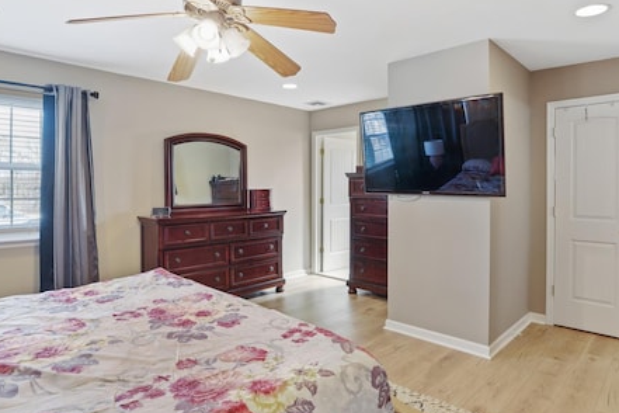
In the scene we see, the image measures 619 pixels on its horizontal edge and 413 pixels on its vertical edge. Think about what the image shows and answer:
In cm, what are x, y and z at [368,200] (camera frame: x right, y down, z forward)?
(70, -8, 457)

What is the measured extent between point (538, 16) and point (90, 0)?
8.98 ft

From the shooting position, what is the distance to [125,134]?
12.7ft

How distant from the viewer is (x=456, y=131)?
9.53 feet

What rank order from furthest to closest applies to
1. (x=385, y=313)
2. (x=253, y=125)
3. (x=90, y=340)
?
(x=253, y=125)
(x=385, y=313)
(x=90, y=340)

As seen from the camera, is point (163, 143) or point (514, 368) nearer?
point (514, 368)

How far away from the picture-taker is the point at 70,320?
1.85 meters

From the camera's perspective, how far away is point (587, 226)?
11.1 feet

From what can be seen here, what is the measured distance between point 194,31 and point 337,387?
5.26 ft

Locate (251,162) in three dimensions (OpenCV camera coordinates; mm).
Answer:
(-726, -571, 4966)

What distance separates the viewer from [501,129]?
8.84ft

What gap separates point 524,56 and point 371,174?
1611mm

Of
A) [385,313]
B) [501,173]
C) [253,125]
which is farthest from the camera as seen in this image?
[253,125]

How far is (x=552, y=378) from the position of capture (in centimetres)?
264

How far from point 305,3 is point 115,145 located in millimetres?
2469

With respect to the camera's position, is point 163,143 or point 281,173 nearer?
point 163,143

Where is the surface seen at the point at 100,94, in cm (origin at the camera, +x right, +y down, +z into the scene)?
(-196, -105, 367)

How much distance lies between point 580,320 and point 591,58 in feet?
7.50

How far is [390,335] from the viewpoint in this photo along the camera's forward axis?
11.3 ft

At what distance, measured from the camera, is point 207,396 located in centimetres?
117

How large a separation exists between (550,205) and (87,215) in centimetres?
415

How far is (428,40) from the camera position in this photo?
2.84 m

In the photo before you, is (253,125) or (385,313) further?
(253,125)
